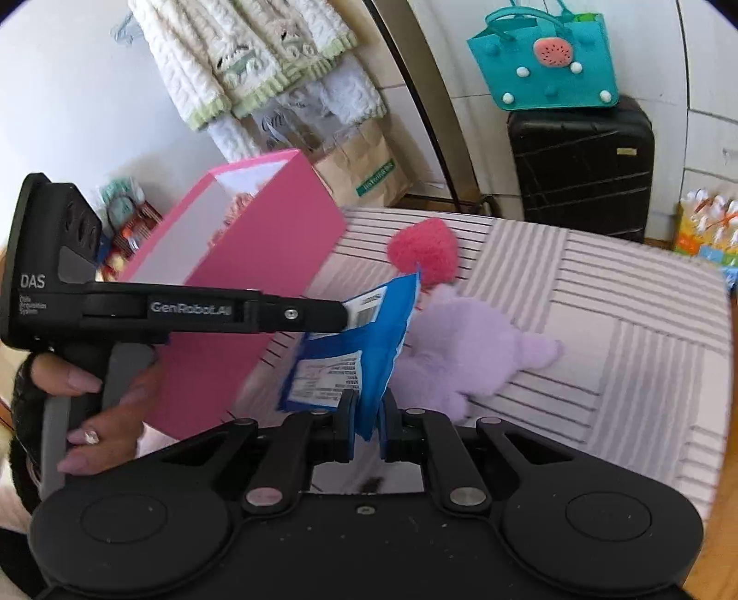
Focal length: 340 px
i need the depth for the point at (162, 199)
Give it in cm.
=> Roughly 122.8 centimeters
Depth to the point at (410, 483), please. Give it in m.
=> Roughly 0.198 meters
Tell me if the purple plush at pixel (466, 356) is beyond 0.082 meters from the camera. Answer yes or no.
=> Yes
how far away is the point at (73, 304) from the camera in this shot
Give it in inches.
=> Roughly 4.3 inches
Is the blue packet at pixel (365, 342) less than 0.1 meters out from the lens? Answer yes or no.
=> No
